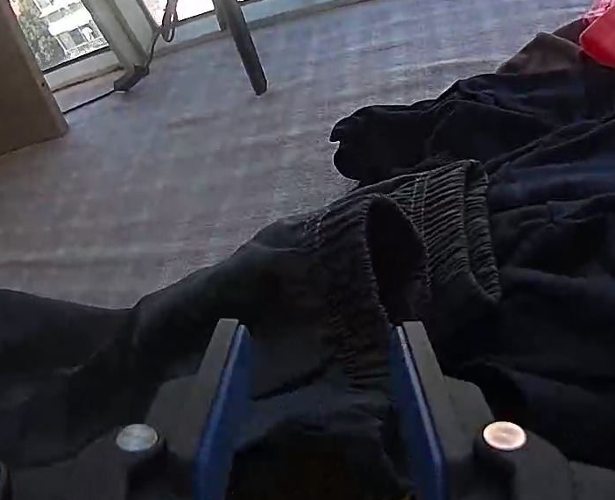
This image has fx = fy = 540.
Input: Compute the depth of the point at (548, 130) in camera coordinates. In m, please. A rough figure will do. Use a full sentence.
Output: The z-distance from the camera to the point at (548, 130) is 0.30 m.
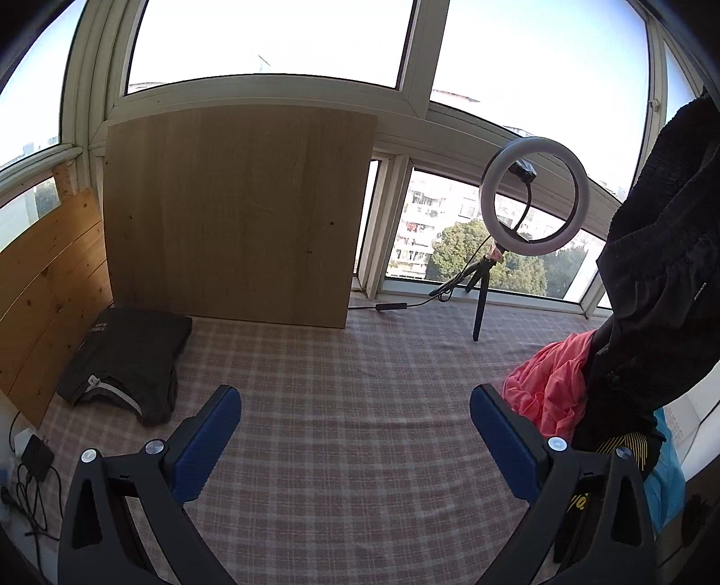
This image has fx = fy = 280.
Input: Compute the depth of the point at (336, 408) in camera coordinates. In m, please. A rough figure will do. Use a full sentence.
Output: The z-distance from the camera to the point at (336, 408) is 0.41 m.
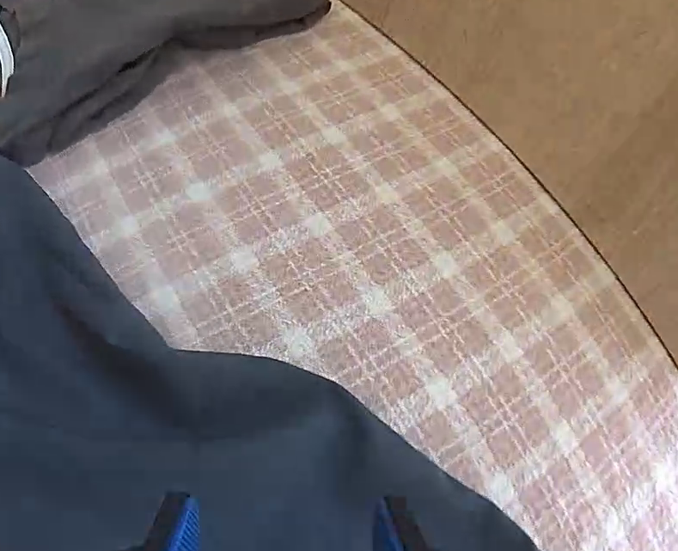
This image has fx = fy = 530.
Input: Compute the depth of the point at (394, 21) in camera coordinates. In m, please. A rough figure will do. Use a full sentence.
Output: The z-distance from the camera to the point at (394, 21) is 0.32 m.
